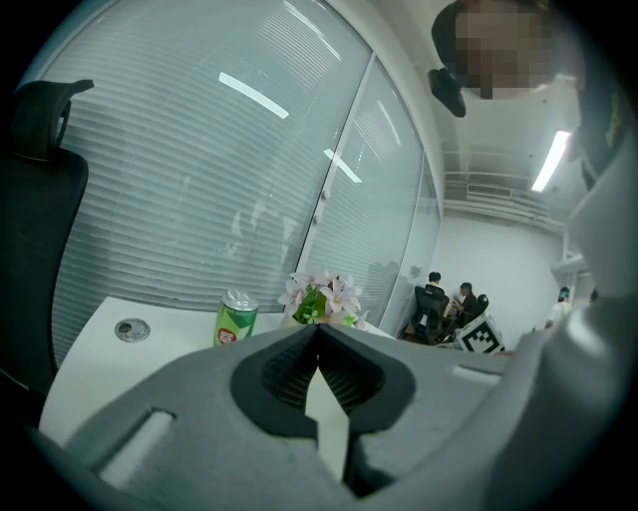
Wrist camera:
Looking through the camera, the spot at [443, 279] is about 267.6 cm away.
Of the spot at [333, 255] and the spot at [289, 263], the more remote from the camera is the spot at [333, 255].
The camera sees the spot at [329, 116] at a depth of 45.6 cm.
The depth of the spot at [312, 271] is 31.4 cm.
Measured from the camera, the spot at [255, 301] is 23.7 cm away.
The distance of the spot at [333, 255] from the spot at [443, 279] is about 334.6 cm.
